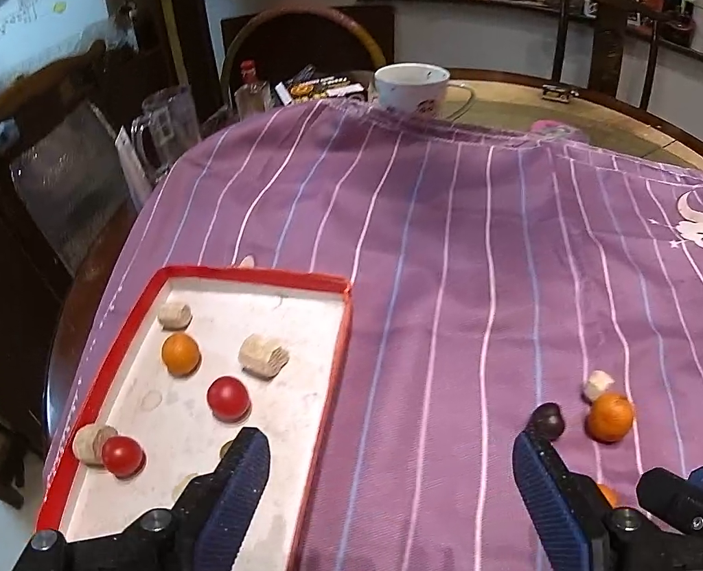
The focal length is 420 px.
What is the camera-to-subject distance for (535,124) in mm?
612

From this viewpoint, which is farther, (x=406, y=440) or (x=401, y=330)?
(x=401, y=330)

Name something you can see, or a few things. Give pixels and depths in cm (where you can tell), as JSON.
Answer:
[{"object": "red-rimmed white tray", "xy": [338, 355], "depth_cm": 30.2}, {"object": "bottle", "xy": [250, 84], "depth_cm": 68.1}, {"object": "white cup", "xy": [412, 87], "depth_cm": 50.3}, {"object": "glass mug", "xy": [161, 128]}, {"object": "dark plum", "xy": [548, 420], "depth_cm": 26.1}]

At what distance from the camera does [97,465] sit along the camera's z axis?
0.280 metres

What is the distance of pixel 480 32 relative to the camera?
136.6 cm

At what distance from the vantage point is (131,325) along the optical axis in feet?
1.164

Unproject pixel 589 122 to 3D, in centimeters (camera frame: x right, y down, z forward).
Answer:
(43.2, -31.6, 65.4)

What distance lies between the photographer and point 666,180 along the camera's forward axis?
0.498m

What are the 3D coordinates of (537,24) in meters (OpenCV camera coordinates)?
(0.663, -1.009, 1.258)

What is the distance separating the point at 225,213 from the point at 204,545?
0.416 meters

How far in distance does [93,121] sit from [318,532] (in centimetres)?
83.8

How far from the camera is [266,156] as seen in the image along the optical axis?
20.02 inches

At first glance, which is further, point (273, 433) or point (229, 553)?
point (273, 433)

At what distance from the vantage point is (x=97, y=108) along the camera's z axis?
0.741 metres

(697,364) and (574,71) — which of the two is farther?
(574,71)

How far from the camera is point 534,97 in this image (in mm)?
801

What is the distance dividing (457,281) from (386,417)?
15.0 cm

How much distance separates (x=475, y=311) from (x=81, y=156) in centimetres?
73.2
